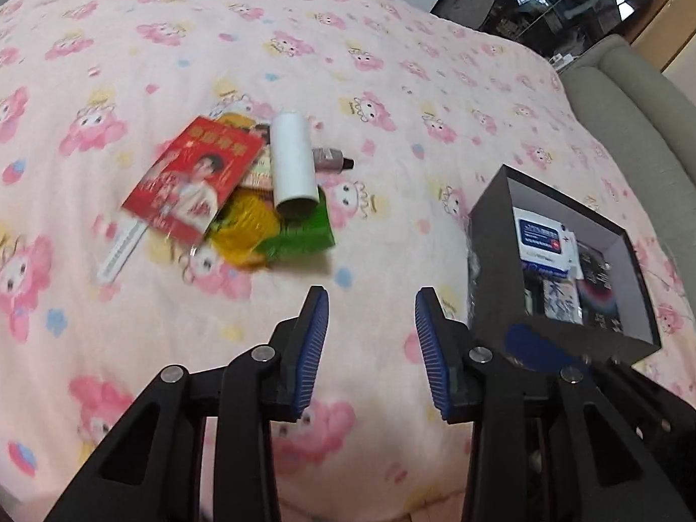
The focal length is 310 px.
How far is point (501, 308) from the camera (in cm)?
28.2
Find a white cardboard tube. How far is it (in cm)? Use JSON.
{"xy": [296, 198], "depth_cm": 27.1}
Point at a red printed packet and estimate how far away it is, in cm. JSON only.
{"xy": [181, 194], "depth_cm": 24.0}
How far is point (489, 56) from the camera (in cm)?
95.9
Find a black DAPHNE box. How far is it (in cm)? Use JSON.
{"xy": [497, 305], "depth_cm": 29.0}
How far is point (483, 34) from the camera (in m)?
1.020
